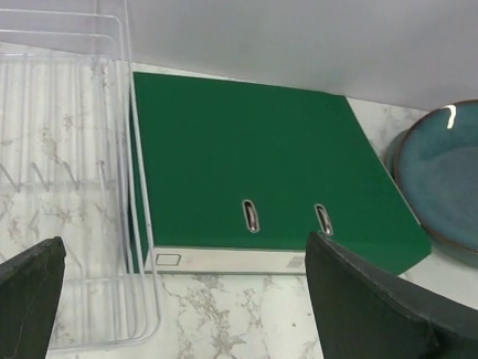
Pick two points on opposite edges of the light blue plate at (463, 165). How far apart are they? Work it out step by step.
Real span ≈ 20.5 cm
Edges: (460, 103), (460, 261)
Apparent span = 261 - 103 = 158 px
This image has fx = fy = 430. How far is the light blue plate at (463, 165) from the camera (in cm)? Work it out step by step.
Depth = focal length * real span / apparent span = 430 * 20.5 / 158 = 55.8 cm
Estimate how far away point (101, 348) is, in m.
0.411
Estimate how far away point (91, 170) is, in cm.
50.4
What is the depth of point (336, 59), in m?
0.586
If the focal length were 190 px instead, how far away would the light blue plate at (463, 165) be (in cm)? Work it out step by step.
Depth = focal length * real span / apparent span = 190 * 20.5 / 158 = 24.7 cm
